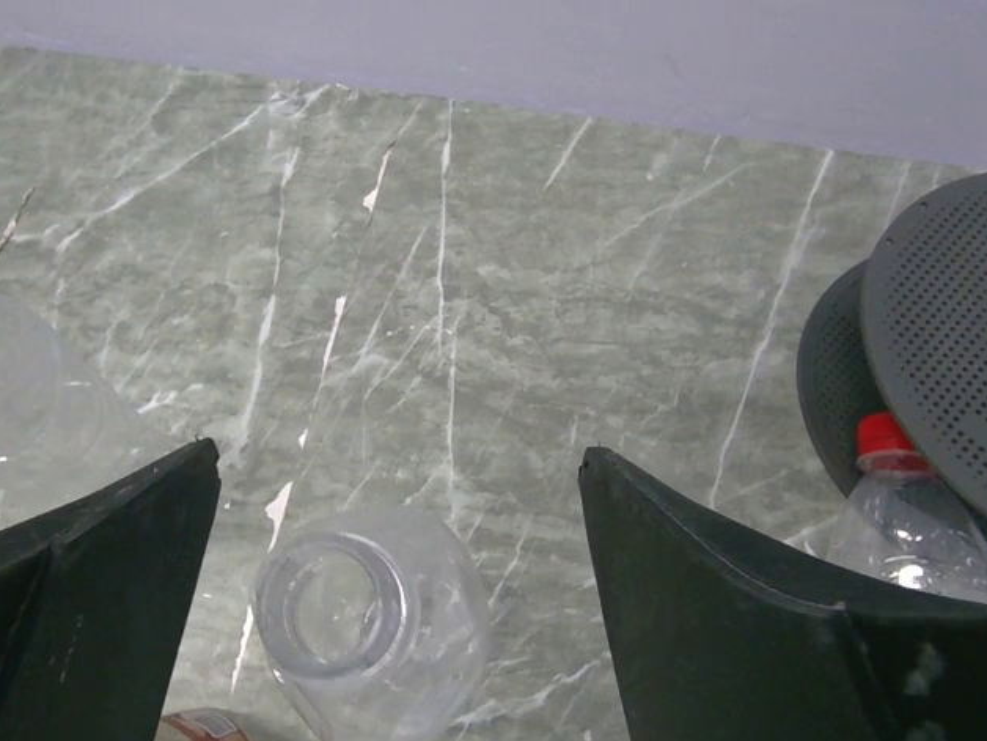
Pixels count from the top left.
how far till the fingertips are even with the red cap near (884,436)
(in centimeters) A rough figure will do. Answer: Around 10 centimeters forward.
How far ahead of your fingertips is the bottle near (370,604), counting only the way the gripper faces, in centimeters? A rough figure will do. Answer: It's 4 centimeters.
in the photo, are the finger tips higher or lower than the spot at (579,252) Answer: The finger tips are lower in the photo.
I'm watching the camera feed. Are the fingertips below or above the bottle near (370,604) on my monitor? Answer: The fingertips appear above the bottle near (370,604) in the camera image.
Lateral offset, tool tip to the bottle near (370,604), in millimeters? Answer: It's 19 millimeters to the left.
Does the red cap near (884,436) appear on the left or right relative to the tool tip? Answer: Going by the photo, right.
